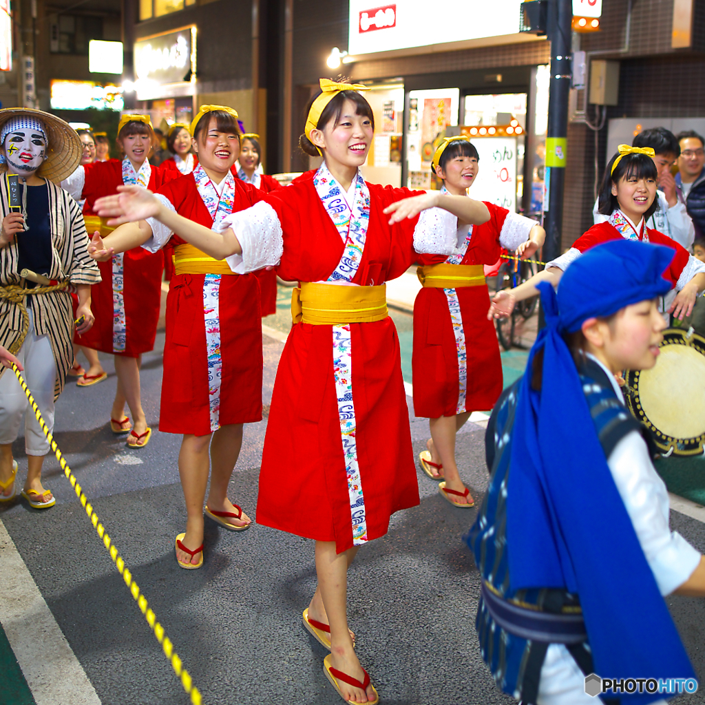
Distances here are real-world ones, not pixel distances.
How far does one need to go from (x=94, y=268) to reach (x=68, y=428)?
1.79 meters

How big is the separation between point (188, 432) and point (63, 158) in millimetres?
1656

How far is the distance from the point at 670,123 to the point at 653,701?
26.3ft

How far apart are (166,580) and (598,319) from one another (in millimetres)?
2523

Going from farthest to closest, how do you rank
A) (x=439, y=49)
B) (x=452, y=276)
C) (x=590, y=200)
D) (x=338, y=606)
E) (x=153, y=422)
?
(x=439, y=49) → (x=590, y=200) → (x=153, y=422) → (x=452, y=276) → (x=338, y=606)

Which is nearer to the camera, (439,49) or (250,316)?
(250,316)

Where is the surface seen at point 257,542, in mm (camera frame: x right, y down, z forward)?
(-470, 941, 3850)

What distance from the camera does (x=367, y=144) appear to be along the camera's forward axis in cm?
272

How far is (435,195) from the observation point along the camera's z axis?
8.04ft

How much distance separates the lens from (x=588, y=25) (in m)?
6.61

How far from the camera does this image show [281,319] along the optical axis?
9523 mm

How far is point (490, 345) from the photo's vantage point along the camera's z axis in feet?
14.4

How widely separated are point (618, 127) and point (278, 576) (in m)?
7.45

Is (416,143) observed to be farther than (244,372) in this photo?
Yes

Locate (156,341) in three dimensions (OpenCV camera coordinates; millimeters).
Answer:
(-2075, -120, 8219)

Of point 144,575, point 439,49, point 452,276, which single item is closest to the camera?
point 144,575

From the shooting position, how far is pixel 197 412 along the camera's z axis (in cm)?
367

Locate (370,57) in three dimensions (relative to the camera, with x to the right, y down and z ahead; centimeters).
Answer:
(30, -484, 1273)

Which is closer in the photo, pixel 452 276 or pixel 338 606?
pixel 338 606

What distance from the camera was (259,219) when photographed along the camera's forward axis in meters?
2.54

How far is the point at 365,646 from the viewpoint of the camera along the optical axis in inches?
119

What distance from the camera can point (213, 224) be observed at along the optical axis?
3.62 metres

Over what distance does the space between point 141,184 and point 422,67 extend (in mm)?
7373
